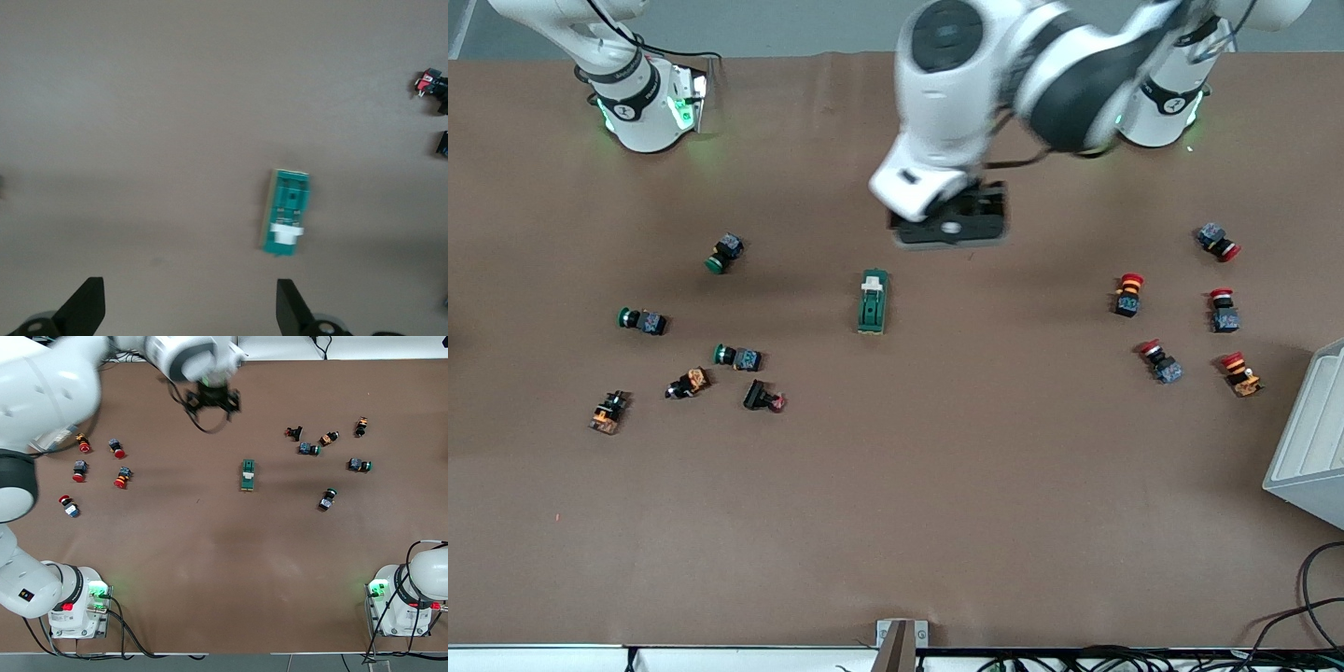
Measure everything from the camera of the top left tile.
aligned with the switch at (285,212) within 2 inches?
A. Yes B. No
B
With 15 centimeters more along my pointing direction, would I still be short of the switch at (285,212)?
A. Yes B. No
A
